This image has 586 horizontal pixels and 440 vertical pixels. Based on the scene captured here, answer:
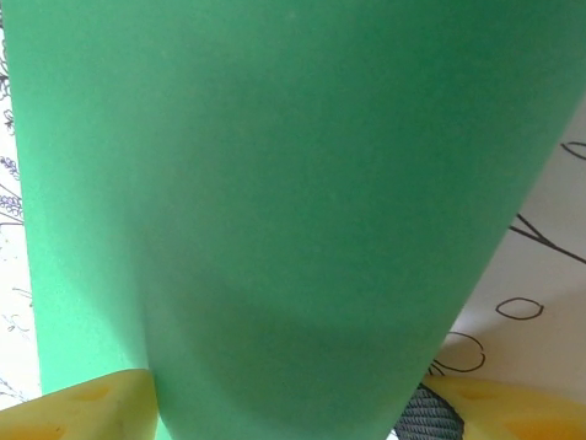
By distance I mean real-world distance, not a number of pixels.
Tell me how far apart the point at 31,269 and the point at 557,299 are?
107mm

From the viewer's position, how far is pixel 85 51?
0.072 metres

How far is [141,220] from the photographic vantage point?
82 mm

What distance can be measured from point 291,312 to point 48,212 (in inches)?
2.20

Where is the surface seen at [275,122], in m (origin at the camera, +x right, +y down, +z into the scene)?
(-0.002, -0.013, 0.063)

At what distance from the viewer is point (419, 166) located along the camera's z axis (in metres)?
0.061

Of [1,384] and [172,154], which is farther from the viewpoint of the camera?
[1,384]

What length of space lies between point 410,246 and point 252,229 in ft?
0.076

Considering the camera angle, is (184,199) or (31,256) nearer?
(184,199)

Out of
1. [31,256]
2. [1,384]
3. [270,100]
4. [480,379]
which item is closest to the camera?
[270,100]

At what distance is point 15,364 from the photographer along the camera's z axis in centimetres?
13.7

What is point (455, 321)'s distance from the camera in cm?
7.9

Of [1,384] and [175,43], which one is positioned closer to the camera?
[175,43]

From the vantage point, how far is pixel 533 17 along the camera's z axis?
0.168ft

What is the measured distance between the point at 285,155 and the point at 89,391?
2.03 inches

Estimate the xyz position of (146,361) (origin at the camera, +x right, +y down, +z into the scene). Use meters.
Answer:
(-0.030, 0.029, 0.099)

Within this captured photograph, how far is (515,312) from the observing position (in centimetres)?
7.5

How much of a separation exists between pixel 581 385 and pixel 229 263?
60 millimetres

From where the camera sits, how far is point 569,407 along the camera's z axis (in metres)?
0.073

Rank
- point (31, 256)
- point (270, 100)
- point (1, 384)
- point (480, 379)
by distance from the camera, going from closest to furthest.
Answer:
point (270, 100)
point (480, 379)
point (31, 256)
point (1, 384)

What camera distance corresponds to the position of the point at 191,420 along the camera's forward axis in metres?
0.099

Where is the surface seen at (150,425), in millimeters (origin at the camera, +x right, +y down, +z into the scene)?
(-27, 39, 91)

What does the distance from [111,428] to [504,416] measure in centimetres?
5.8
